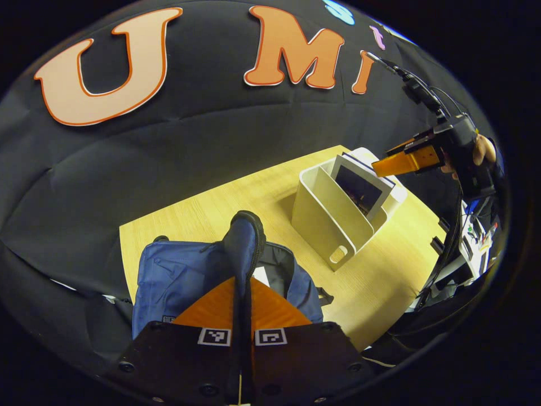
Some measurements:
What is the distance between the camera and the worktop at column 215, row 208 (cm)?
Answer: 59 centimetres
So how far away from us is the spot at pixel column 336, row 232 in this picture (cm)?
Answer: 39 centimetres
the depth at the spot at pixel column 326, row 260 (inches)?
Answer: 19 inches
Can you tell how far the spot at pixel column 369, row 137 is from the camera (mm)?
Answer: 1136 millimetres
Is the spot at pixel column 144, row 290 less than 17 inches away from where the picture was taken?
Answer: Yes
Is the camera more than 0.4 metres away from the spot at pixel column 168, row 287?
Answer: No
